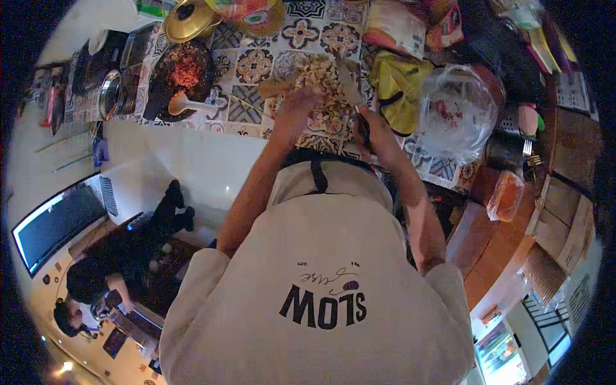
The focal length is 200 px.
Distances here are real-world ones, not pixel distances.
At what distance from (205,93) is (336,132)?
0.349 metres

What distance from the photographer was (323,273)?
214 mm

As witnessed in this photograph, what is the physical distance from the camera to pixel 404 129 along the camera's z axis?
41.8cm

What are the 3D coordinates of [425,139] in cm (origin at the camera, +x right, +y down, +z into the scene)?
(30.6, -14.6, 42.7)

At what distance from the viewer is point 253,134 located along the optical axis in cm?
46.5

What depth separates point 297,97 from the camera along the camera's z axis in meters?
0.404

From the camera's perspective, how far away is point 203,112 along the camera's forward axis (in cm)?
44.6

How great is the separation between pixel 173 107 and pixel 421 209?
2.053 ft

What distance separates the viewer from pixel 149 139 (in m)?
1.232

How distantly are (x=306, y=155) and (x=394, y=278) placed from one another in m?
0.342

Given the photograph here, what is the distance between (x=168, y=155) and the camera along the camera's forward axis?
1317 mm

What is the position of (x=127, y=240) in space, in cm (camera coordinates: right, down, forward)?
(-162.5, 39.7, 118.9)

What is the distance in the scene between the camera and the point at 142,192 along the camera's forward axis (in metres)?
1.241

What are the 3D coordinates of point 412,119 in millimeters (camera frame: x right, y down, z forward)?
(255, -184, 400)

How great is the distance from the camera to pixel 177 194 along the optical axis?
4.693ft
